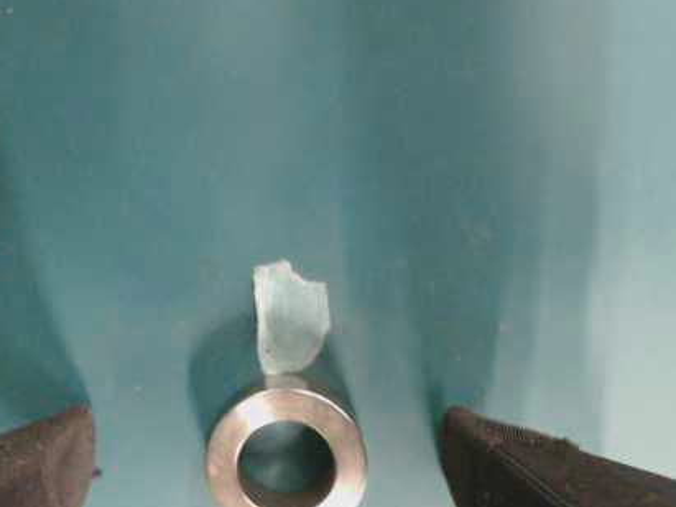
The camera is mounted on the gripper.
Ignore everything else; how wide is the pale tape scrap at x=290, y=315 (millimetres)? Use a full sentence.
Side to side, the width of the pale tape scrap at x=290, y=315 is about 11 millimetres.
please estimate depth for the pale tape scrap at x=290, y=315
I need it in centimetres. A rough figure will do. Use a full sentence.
The pale tape scrap at x=290, y=315 has a depth from the camera of 15 centimetres.
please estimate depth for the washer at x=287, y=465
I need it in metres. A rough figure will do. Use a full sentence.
The washer at x=287, y=465 appears at a camera distance of 0.16 metres.
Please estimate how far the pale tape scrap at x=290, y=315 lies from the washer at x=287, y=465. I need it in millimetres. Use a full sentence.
Going straight from the pale tape scrap at x=290, y=315 to the washer at x=287, y=465 covers 23 millimetres.
